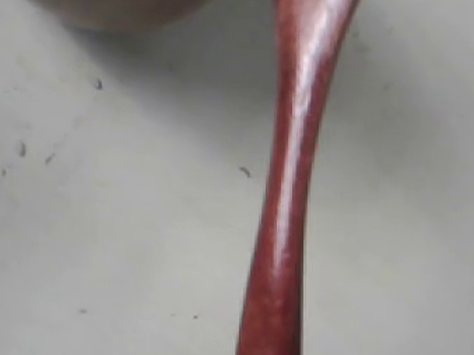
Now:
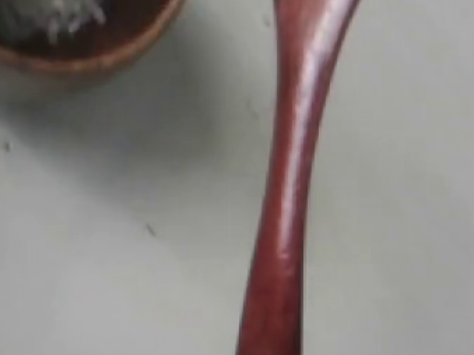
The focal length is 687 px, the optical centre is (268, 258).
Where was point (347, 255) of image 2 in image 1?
[463, 205]
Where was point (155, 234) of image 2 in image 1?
[251, 179]
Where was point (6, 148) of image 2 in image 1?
[98, 87]
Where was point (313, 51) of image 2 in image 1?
moved
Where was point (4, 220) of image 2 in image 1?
[97, 162]
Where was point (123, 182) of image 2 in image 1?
[218, 123]
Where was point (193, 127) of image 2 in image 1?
hidden
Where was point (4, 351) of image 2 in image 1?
[98, 298]
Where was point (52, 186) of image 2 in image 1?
[144, 127]
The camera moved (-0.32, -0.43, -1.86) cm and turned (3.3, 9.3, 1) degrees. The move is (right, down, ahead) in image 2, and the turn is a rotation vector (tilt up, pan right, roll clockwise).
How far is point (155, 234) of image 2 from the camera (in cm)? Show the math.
Match in image 1: (251, 179)
Lens distortion: small
With the camera's turn undone = (251, 179) rotated by (-3.3, -9.3, -1) degrees = (137, 219)
Shift in x = 137 - 155 = -18 px
Pixels from centre = 137 - 268 = -131 px
Depth = (focal length * move right - pixels from centre * move ahead) / shift = (687 * (-0.32) - (-131) * (-1.86)) / (-18) = (-219.84 - 243.66) / (-18) = -463.5 / (-18) = 25.8 cm
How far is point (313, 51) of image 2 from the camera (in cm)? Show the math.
Match in image 1: it moved, so can't triangulate
Estimated depth ≈ 11.2 cm
